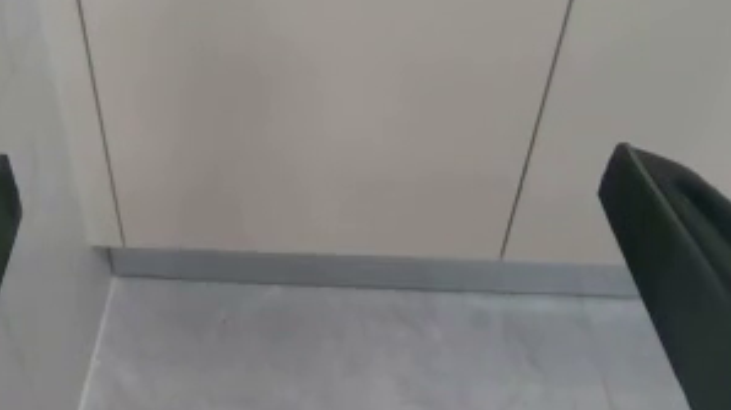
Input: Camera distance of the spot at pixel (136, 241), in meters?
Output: 0.811 m
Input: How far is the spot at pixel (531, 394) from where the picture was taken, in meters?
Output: 0.873 m
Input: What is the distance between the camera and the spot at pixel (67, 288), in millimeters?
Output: 732 mm
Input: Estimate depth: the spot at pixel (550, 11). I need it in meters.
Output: 0.659 m
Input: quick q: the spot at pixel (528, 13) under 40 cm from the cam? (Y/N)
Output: N
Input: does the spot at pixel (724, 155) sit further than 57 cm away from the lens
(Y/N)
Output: Y
